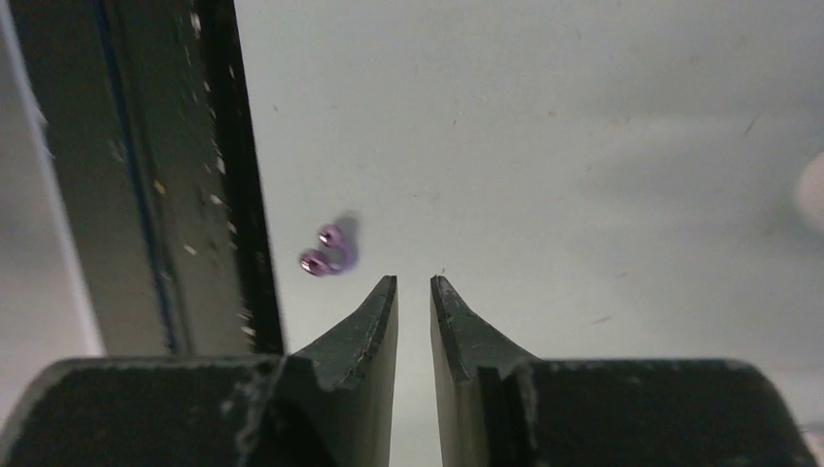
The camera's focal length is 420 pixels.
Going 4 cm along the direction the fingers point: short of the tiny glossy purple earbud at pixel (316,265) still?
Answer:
Yes.
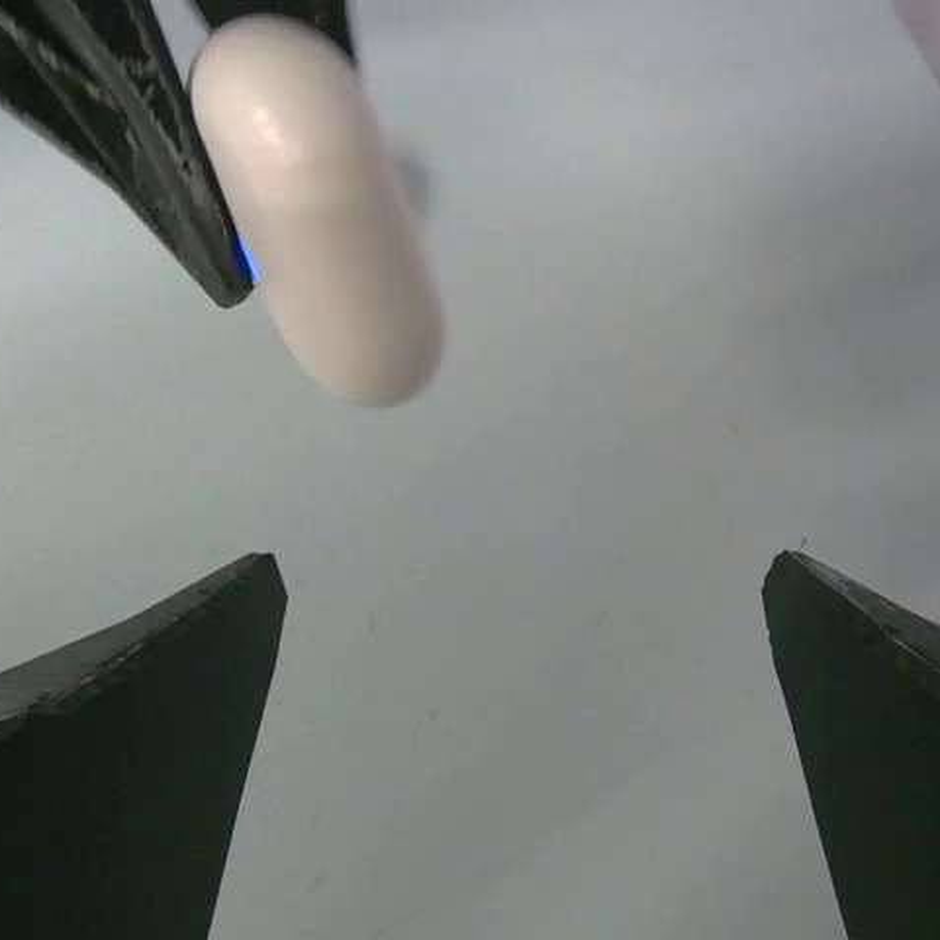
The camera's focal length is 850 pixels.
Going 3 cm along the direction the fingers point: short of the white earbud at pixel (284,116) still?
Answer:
Yes.
